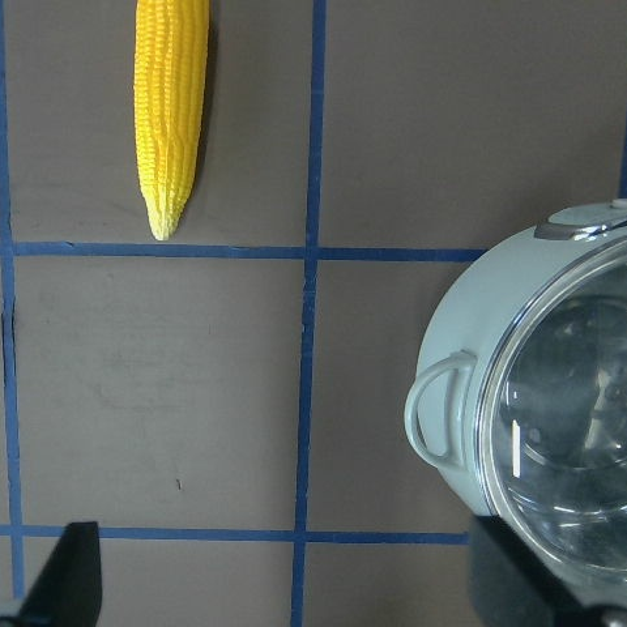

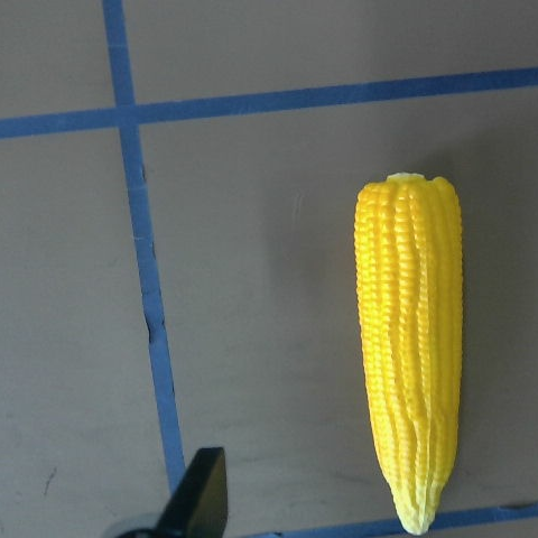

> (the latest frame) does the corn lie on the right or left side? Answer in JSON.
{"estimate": "right"}
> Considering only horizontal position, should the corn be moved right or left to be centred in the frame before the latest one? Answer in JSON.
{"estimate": "right"}
